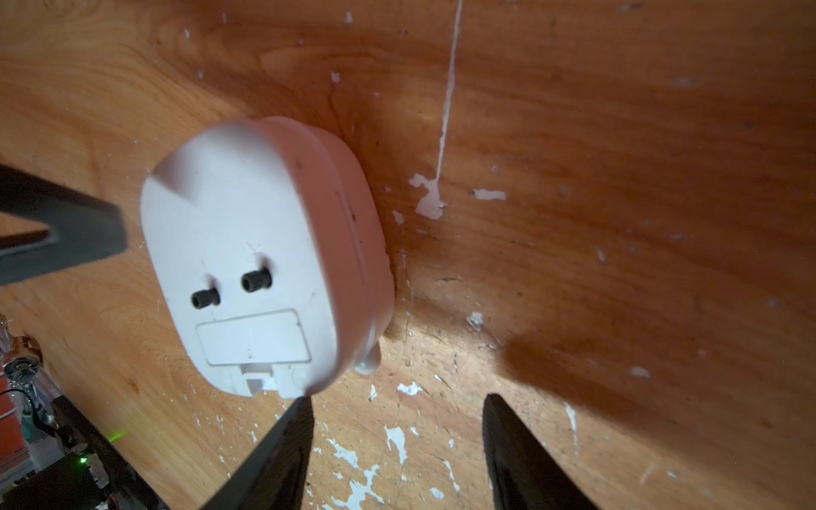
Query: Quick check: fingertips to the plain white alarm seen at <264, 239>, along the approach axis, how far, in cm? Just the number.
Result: 2
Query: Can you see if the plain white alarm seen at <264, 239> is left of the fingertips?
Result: yes
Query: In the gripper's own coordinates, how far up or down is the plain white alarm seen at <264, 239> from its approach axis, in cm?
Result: 5 up
